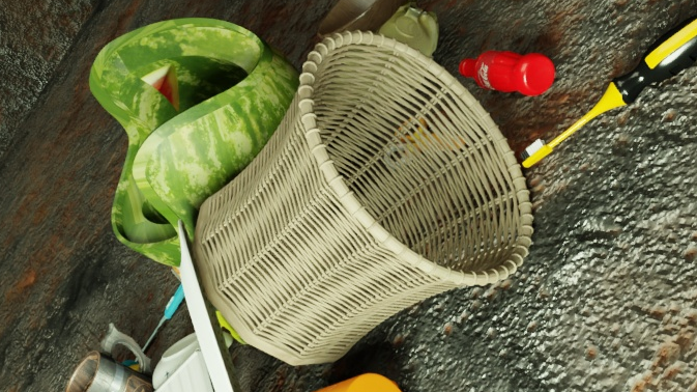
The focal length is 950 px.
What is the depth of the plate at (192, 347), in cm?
105.9
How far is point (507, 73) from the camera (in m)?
0.858
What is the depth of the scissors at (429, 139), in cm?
94.0
